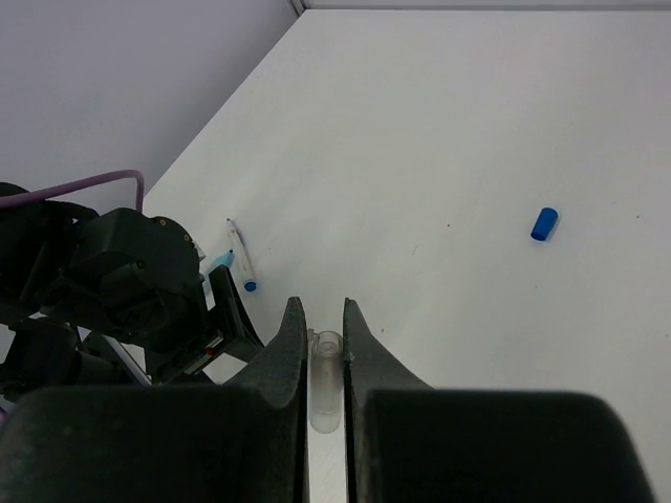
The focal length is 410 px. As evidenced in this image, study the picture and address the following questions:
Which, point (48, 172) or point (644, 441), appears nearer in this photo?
point (644, 441)

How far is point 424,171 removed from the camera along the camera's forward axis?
1.646ft

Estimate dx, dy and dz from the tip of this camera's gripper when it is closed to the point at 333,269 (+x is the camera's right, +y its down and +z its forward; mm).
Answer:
(2, 0, 336)

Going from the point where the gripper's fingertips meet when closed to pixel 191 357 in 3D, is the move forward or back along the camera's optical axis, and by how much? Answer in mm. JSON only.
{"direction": "forward", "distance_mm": 200}

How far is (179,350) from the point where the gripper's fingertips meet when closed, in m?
0.251

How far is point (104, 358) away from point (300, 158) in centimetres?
38.3

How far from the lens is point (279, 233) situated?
552 mm

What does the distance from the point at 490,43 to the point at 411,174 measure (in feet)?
0.791

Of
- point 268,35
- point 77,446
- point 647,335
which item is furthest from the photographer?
point 268,35

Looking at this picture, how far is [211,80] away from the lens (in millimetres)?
817

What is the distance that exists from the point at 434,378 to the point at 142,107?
689mm

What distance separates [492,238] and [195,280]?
0.293 meters

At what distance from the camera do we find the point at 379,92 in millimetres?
613

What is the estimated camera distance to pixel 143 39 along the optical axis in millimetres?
702

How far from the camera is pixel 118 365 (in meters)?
0.537

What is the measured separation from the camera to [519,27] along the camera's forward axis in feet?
1.847

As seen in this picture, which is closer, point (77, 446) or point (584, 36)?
point (77, 446)

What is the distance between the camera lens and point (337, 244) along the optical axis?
0.502 meters

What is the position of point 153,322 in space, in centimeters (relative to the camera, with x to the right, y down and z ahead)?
(-13.9, 5.4, 31.4)

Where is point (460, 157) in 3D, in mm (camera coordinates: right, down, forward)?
(152, -114, 490)

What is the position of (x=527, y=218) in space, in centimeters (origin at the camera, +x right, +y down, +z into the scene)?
(19.8, -3.5, 41.7)

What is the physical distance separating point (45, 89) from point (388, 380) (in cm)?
77.0

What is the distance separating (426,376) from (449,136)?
0.979 feet

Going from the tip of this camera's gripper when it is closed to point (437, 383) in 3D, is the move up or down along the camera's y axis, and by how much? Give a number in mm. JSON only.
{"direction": "down", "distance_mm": 99}

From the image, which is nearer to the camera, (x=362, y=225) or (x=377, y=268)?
(x=377, y=268)

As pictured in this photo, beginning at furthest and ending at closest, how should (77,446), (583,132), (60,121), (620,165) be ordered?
1. (60,121)
2. (583,132)
3. (620,165)
4. (77,446)

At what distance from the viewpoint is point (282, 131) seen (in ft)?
2.187
